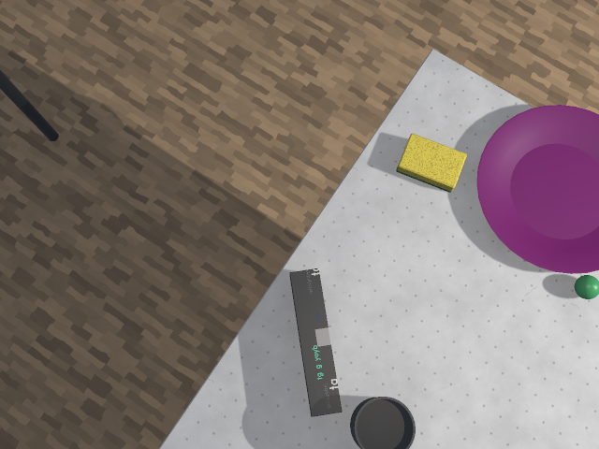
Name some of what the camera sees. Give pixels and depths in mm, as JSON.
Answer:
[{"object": "ball", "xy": [587, 287], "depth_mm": 974}, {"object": "sponge", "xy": [431, 163], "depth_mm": 1028}]

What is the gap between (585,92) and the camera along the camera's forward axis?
1809 millimetres

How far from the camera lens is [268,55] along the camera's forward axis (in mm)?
1836

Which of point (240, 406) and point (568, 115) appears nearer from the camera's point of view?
point (240, 406)

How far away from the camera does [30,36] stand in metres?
1.850

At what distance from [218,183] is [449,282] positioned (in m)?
0.873

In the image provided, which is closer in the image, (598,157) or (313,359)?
(313,359)

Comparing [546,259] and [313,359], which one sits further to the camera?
[546,259]

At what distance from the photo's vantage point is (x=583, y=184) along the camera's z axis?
1043 mm

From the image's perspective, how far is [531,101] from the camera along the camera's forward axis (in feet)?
5.914

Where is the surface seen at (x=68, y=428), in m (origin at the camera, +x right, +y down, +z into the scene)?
(-0.539, 0.478, 1.595)

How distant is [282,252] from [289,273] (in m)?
0.732

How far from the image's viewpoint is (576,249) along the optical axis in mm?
1013

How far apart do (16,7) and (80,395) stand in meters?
1.066

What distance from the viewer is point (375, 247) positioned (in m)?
1.023

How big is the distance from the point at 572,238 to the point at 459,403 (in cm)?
30.2

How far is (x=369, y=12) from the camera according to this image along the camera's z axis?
6.130 ft

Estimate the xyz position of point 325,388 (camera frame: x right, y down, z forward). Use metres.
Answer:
(0.035, 0.223, 0.926)
